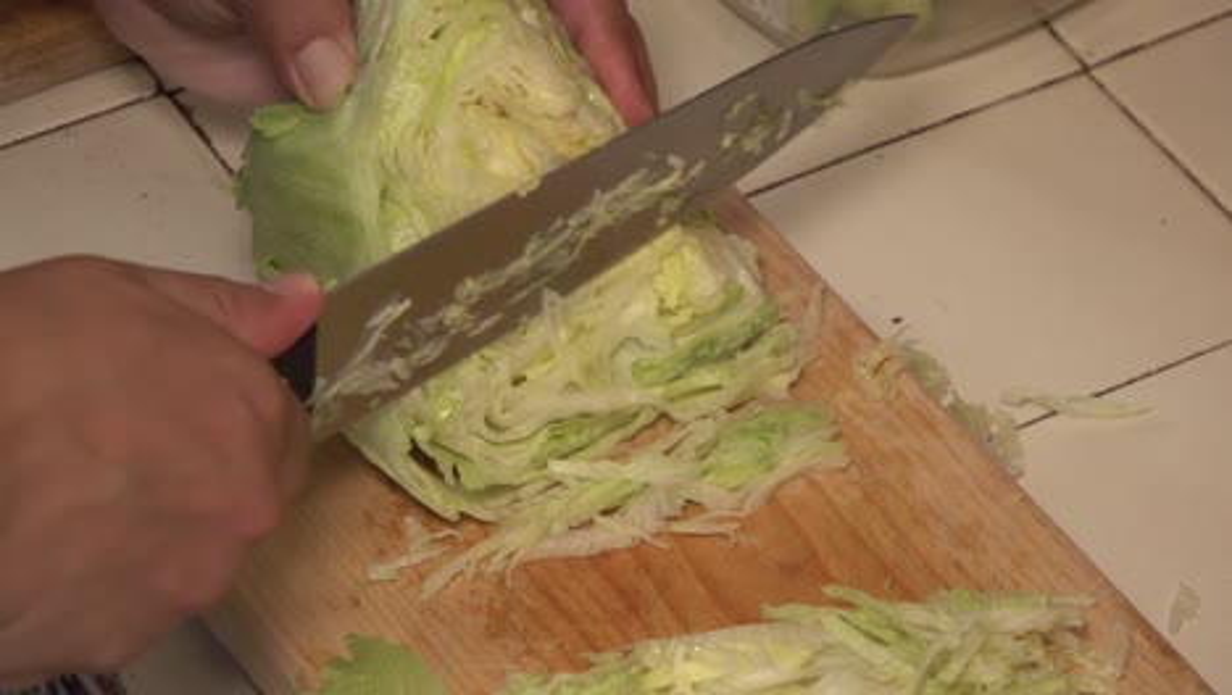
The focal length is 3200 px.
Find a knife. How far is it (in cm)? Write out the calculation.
Pixel: (559, 232)
Edge pixels: (296, 390), (912, 22)
Size in the image = sqrt((912 - 296)^2 + (390 - 22)^2) = 718 px
Physical size ≈ 20.5 cm
Depth = focal length * physical size / size in the image = 3200 * 20.5 / 718 = 91.4 cm
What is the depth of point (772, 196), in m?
1.082
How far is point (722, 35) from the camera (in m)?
1.140
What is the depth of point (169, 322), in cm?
79.8
